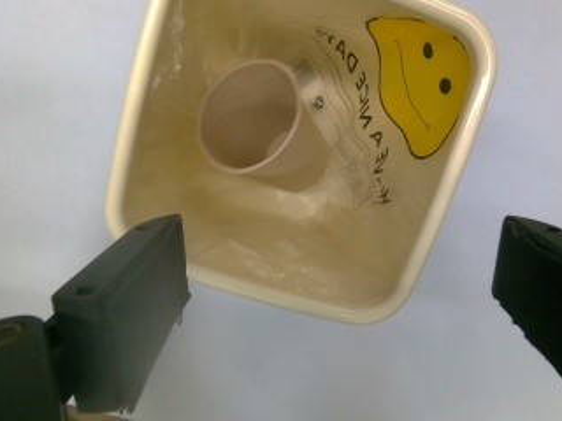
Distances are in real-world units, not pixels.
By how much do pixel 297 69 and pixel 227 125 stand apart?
70mm

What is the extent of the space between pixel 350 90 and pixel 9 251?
0.322m

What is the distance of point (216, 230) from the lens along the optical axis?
0.784ft

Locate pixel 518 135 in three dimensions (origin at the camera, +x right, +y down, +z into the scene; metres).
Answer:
(0.201, -0.063, 0.309)

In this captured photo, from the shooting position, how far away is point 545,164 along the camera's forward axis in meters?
0.312

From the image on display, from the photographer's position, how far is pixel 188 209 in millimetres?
255

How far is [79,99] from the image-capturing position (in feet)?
1.046

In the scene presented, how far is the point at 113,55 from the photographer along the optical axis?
311 mm

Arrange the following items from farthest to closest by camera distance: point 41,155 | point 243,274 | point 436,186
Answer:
1. point 41,155
2. point 243,274
3. point 436,186

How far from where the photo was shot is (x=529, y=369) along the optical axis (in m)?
0.351

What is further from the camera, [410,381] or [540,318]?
[410,381]

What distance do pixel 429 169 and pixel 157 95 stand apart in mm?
141

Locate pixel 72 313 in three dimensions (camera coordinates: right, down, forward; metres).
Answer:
(-0.033, 0.016, 0.063)

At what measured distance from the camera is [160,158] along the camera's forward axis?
230 mm

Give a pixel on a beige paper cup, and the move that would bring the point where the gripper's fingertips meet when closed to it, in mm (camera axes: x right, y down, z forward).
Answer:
(259,123), offset (-33, -76, 196)

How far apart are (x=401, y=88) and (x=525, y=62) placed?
15.8 centimetres

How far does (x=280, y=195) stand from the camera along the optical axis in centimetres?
31.5

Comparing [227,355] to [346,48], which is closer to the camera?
[346,48]
